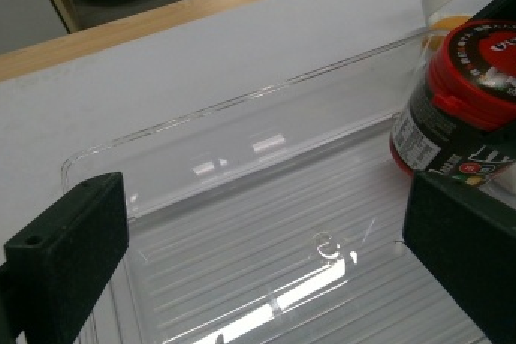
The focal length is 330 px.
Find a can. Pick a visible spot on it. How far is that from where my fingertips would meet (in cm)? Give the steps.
Where the fingertips would meet: at (259, 188), depth ~ 11.4 cm
Can: at (482, 88), depth ~ 14.4 cm
Ahead = object depth - fingertip depth = 14.4 - 11.4 = 3.0 cm
Right of the fingertips ~ 10.2 cm
Down from the fingertips ~ -4.3 cm
Straight-line distance = sqrt(ahead**2 + right**2 + down**2) = sqrt(3.0**2 + 10.2**2 + (-4.3)**2) = 11.5 cm
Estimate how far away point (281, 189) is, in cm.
24.4
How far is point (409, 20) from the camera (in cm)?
35.7
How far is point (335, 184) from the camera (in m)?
0.242
